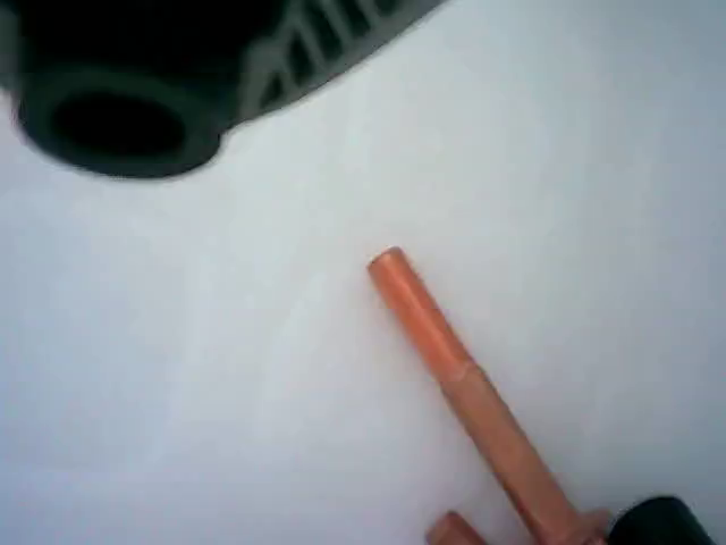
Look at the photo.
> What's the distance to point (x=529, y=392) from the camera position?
It's 26 centimetres away.
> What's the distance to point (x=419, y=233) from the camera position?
It's 24 centimetres away.
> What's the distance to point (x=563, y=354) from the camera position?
It's 26 centimetres away.
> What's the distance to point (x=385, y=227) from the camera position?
It's 24 centimetres away.
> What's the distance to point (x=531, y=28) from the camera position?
It's 23 centimetres away.
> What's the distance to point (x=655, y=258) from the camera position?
It's 25 centimetres away.
